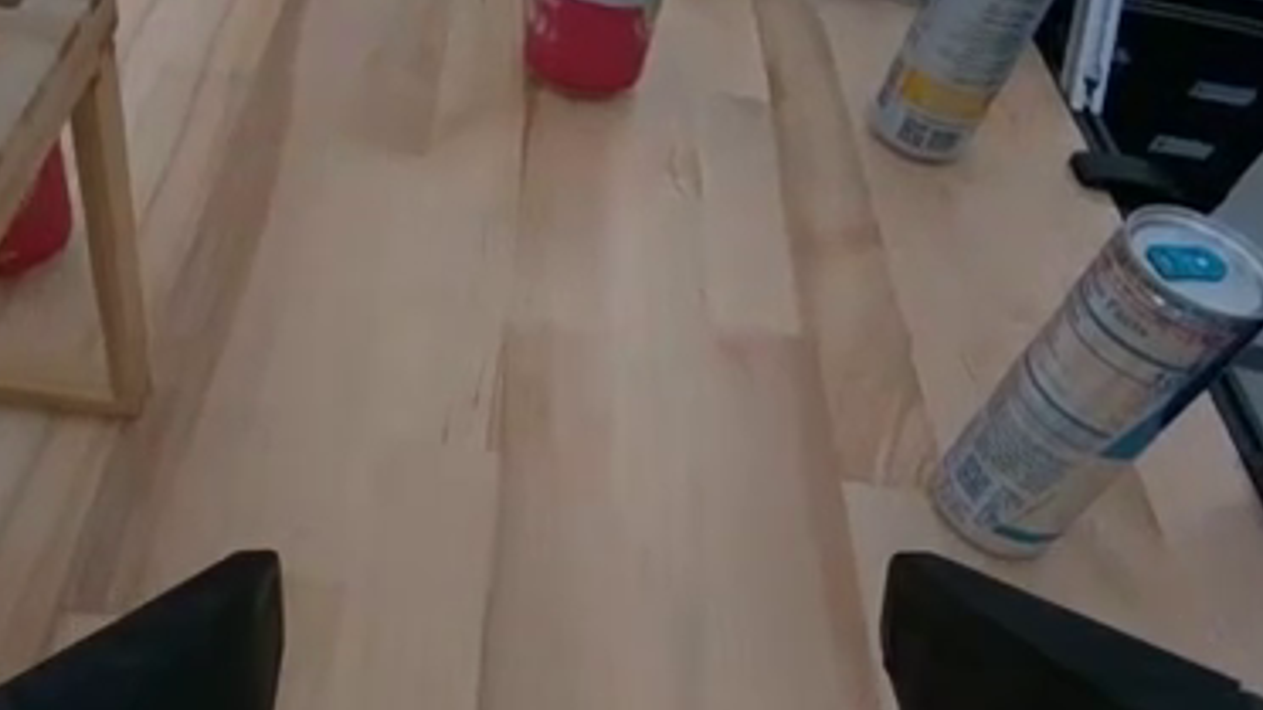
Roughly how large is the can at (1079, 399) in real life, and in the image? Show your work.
Real size ≈ 14.1 cm
Edges: (959, 532), (1233, 231)
Size in the image = √((1233 − 959)² + (532 − 231)²) = 407 px
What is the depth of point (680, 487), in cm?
43.0
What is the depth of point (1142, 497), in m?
0.468
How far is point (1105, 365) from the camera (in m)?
0.358
